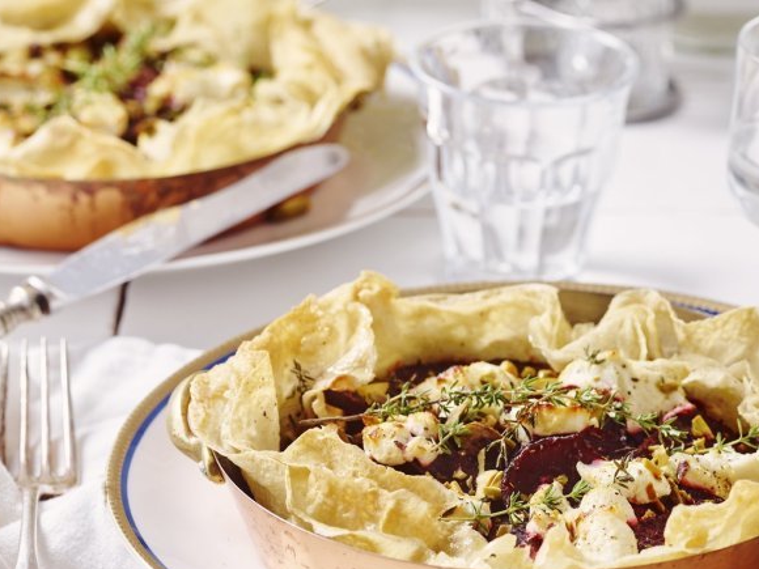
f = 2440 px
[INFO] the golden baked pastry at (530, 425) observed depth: 0.727 metres
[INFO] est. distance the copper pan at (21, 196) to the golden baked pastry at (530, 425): 0.268 metres
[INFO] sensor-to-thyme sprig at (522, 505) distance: 0.699 metres
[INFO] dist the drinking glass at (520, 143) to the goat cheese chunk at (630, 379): 0.214 metres
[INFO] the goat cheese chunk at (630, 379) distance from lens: 0.743 metres
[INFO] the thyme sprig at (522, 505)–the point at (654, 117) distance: 0.429 metres
